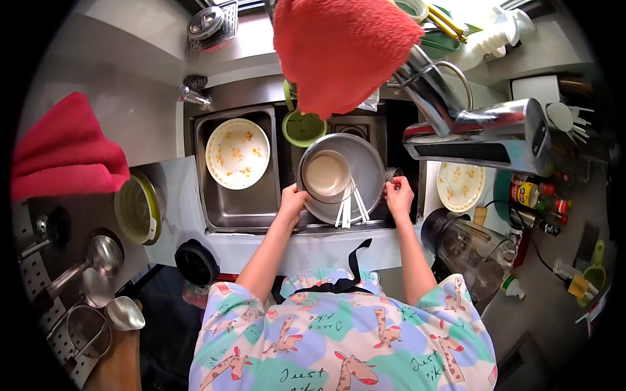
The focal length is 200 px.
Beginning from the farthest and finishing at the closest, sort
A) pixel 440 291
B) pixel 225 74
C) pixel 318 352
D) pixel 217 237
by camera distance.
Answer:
pixel 217 237 > pixel 225 74 > pixel 440 291 > pixel 318 352

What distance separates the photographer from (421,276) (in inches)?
15.63

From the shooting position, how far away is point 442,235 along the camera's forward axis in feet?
1.440

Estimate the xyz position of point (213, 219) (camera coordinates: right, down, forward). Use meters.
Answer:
(-0.338, 0.078, 0.586)

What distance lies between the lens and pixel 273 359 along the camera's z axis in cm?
17.9

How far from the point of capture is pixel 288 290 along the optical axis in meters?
0.457

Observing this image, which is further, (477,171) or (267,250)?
(477,171)

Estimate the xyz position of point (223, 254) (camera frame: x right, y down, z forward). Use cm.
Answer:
(-28.8, 18.3, 54.5)

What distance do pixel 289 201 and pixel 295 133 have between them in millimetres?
218

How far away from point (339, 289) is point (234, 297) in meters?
0.226

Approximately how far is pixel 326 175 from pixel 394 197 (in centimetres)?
21.5

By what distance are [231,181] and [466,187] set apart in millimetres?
733

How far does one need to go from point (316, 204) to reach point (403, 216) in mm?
243

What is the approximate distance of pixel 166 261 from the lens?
553mm

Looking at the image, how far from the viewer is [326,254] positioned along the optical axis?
546mm

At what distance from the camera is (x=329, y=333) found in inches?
8.90

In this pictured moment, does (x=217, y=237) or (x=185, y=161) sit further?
(x=217, y=237)

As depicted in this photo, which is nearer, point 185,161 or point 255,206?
point 185,161

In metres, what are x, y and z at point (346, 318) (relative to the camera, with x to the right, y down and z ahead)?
(0.043, 0.184, 0.256)

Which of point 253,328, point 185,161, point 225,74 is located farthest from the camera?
point 185,161

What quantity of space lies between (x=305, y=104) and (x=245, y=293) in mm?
341

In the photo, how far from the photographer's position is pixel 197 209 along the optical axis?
0.518 m

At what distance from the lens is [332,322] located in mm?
251
